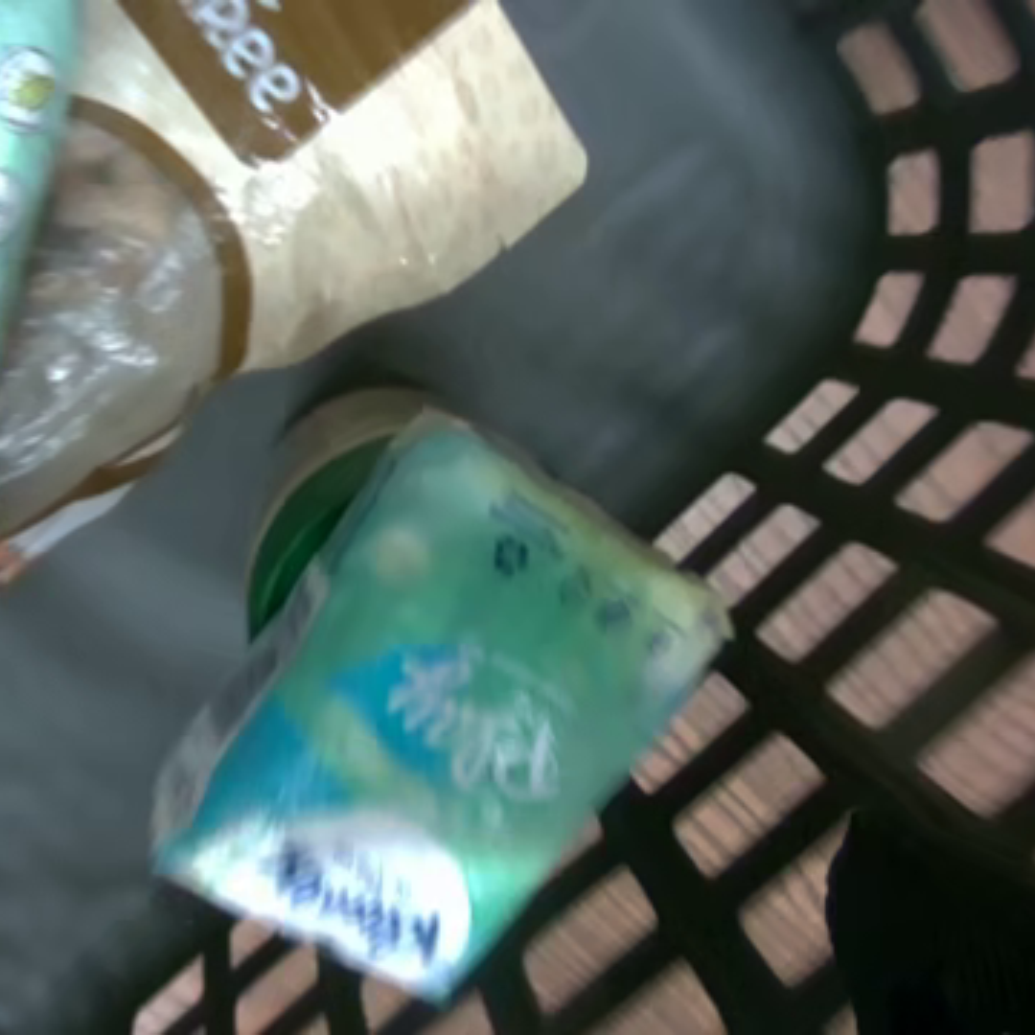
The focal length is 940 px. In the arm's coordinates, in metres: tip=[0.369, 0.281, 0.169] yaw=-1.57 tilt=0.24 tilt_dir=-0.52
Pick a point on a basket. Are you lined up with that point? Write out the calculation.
Basket: pixel (993, 536)
Where the gripper would land: (345, 722)
Offset right in the image ≈ 0.111 m
Offset up in the image ≈ 0.016 m
Image right, in the arm's axes = (cos(yaw), sin(yaw)) = (cos(-1.57), sin(-1.57)) = (0.001, -1.000)
Image up, in the arm's axes = (-sin(yaw), cos(yaw)) = (1.000, 0.001)
Move = offset right × image right + offset up × image up = 0.111 × (0.001, -1.000) + 0.016 × (1.000, 0.001) = (0.016, -0.111) m
Target = tip + move = (0.369, 0.281) + (0.016, -0.111) = (0.385, 0.170) m
Distance to move = √(0.016² + (-0.111)²) = 0.112 m
Lined up (within 0.02 m)? 0.112 ≥ 0.02, so no
